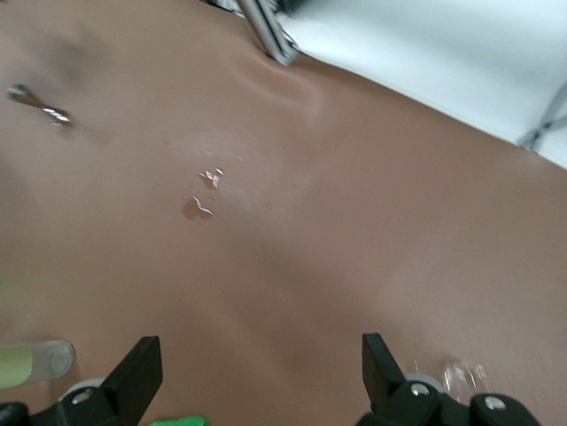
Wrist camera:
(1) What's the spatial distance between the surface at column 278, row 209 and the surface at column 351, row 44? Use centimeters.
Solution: about 36.0 cm
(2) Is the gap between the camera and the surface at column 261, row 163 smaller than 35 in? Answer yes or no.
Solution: yes
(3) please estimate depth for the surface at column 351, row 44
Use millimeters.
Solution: about 673 mm
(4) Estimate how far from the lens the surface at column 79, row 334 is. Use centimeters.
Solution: about 70.3 cm
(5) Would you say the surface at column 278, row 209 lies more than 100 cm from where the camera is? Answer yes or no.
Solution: no
